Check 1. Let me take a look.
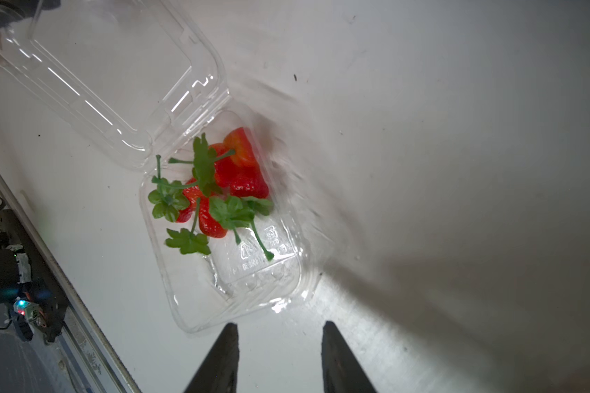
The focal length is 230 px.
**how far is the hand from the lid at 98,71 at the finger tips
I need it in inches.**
10.5

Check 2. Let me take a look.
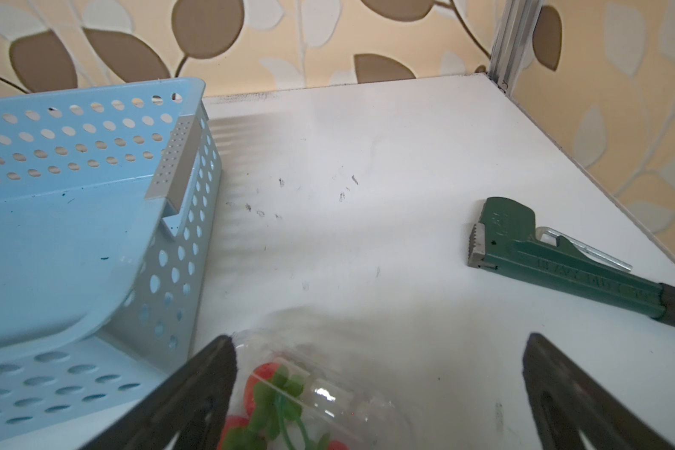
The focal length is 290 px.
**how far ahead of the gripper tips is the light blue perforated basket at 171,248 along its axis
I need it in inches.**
2.8

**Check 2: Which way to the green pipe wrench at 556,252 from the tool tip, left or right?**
right

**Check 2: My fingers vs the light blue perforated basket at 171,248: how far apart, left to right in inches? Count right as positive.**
-4.5

